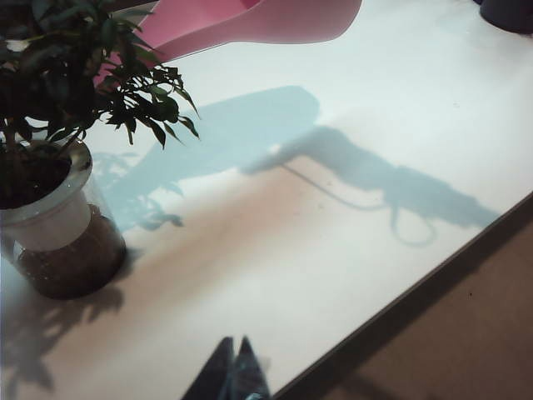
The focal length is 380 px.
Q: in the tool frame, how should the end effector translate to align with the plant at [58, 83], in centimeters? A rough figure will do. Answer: 11 left, then 3 up
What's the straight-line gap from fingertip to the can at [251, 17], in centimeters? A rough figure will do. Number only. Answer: 34
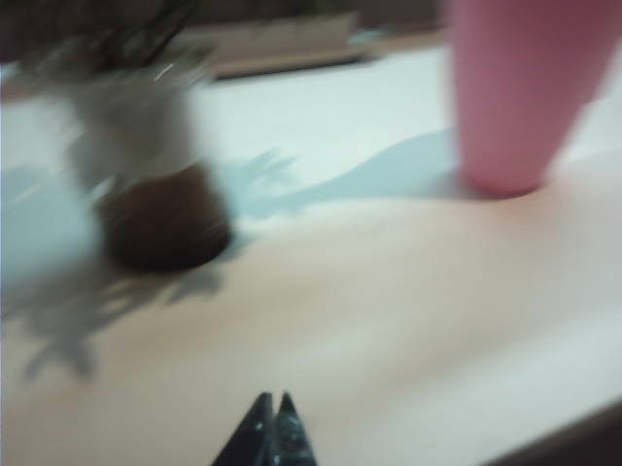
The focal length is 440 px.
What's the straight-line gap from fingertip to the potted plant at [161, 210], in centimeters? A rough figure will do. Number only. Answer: 22
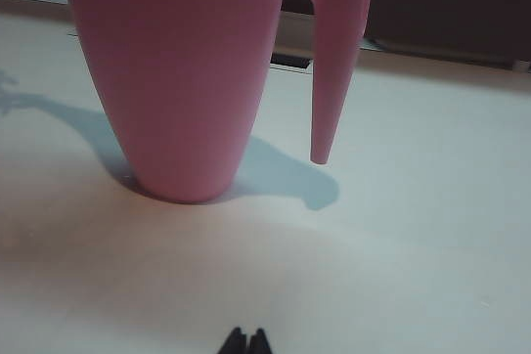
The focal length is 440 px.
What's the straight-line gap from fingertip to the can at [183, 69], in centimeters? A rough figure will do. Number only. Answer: 21
